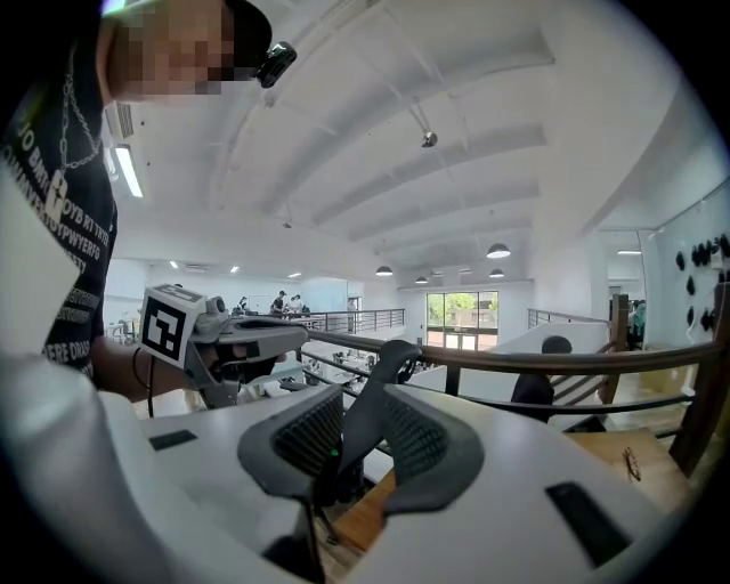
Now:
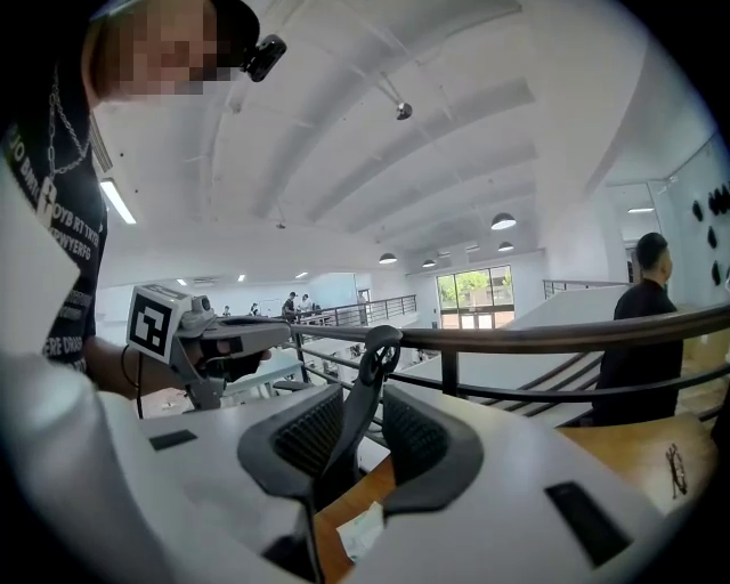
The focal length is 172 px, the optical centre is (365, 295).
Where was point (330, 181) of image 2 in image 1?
[341, 189]
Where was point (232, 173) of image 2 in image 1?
[248, 165]
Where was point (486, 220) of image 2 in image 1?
[482, 247]
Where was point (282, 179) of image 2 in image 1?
[296, 180]
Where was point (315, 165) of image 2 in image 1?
[330, 172]
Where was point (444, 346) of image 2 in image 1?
[450, 362]
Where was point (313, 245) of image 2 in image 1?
[313, 248]
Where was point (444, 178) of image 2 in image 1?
[449, 203]
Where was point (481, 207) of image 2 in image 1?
[480, 234]
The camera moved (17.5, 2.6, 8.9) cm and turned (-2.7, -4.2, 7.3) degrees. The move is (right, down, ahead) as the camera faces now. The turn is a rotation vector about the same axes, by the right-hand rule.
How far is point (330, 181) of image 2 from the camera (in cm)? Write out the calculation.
Match in image 1: (341, 189)
Lens distortion: too large to triangulate
Depth ≈ 321.9 cm
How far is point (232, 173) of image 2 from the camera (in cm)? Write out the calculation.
Match in image 1: (248, 165)
Lens distortion: too large to triangulate
Depth ≈ 209.5 cm
